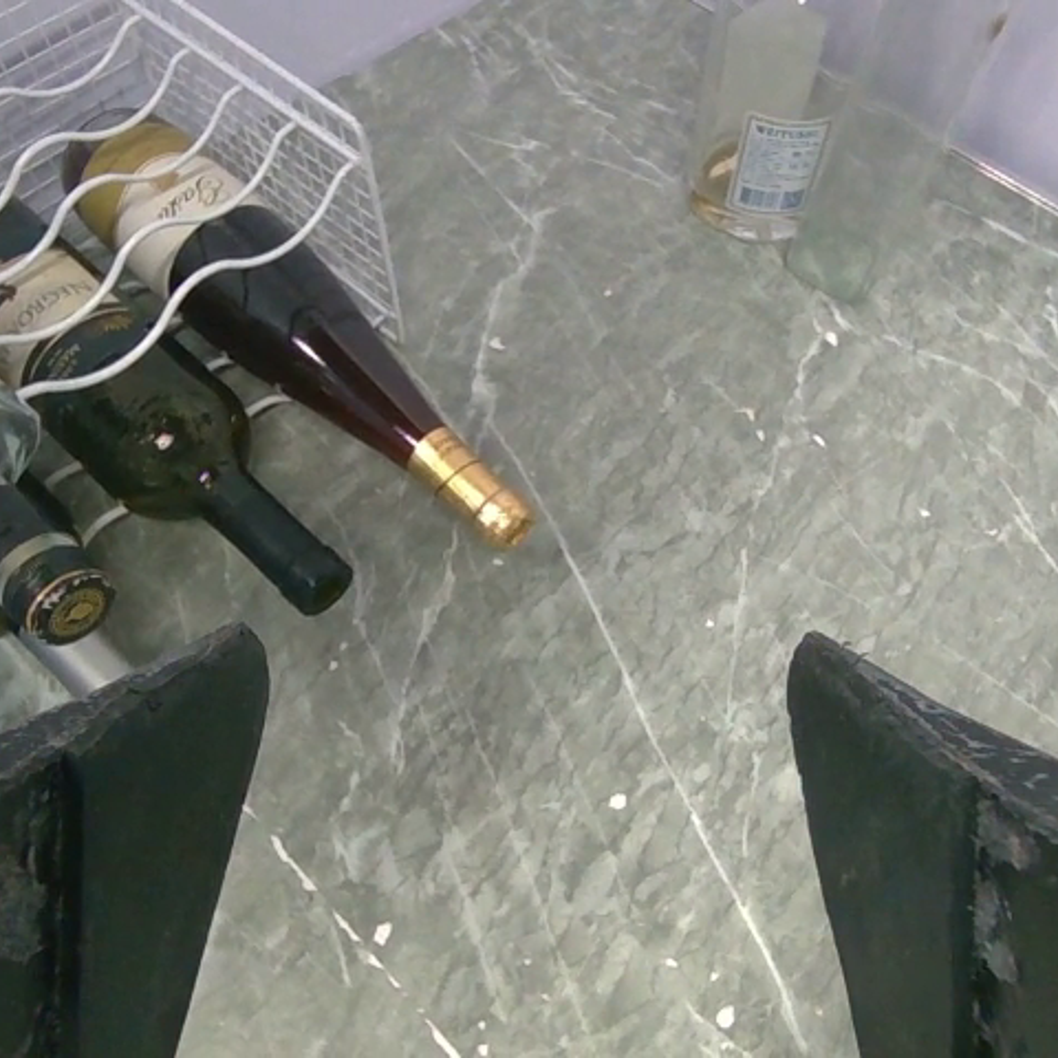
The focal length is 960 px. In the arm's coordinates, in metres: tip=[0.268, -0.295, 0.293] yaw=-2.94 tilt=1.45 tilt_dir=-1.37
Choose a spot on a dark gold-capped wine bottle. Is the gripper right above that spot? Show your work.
Dark gold-capped wine bottle: at (318, 364)
Where the gripper would land: (526, 945)
Gap right in the picture ≈ -0.111 m
Gap up in the picture ≈ 0.253 m
Picture right, in the arm's axes = (cos(yaw), sin(yaw)) = (cos(-2.94), sin(-2.94)) = (-0.980, -0.200)
Picture up, in the arm's axes = (-sin(yaw), cos(yaw)) = (0.200, -0.980)
Move = gap right × picture right + gap up × picture up = -0.111 × (-0.980, -0.200) + 0.253 × (0.200, -0.980) = (0.159, -0.226) m
New position = tip + move = (0.268, -0.295) + (0.159, -0.226) = (0.427, -0.521) m
Distance to move = √(0.159² + (-0.226)²) = 0.276 m
Lined up (within 0.02 m)? 0.276 ≥ 0.02, so no
